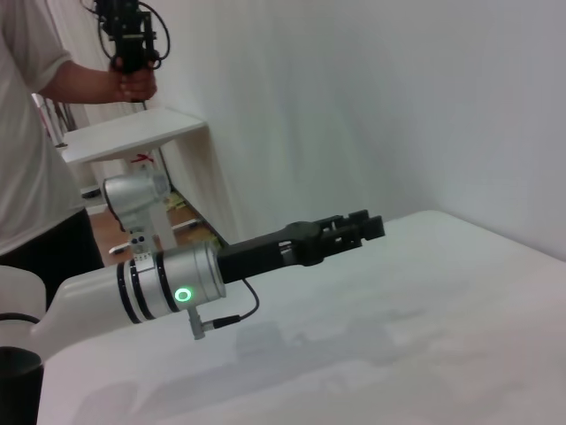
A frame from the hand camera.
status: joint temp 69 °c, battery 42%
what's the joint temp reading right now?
69 °c
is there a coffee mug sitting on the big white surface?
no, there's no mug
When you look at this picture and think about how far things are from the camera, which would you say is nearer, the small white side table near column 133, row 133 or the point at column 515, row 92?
the point at column 515, row 92
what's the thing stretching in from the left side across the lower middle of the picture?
a white robot arm with a black gripper
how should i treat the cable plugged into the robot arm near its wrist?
gently, don't snag or yank it
